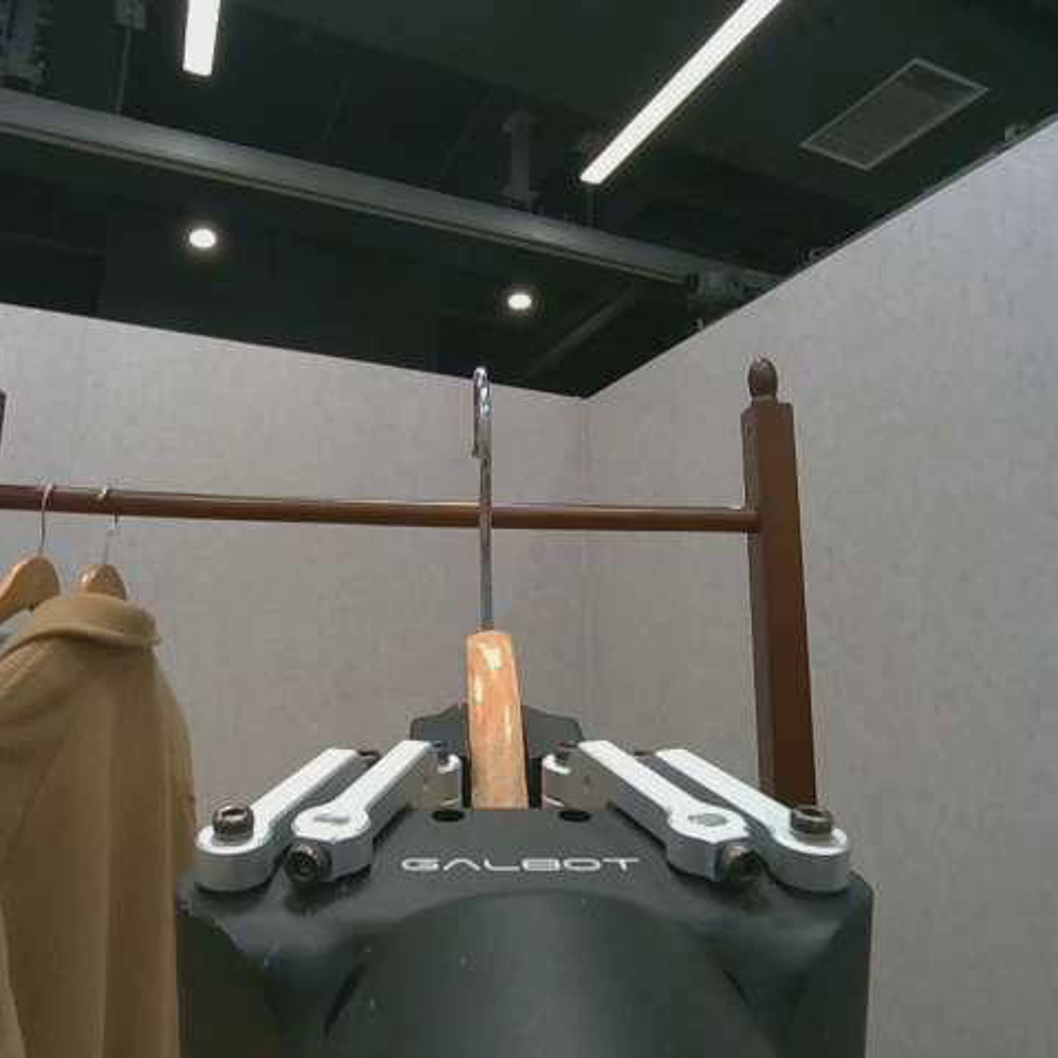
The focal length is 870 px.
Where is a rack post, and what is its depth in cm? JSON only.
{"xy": [770, 439], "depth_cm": 79.5}
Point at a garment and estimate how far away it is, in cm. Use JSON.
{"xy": [20, 937], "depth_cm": 56.5}
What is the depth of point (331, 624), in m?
2.444
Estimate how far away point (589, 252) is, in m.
4.486
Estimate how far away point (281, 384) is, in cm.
250.8
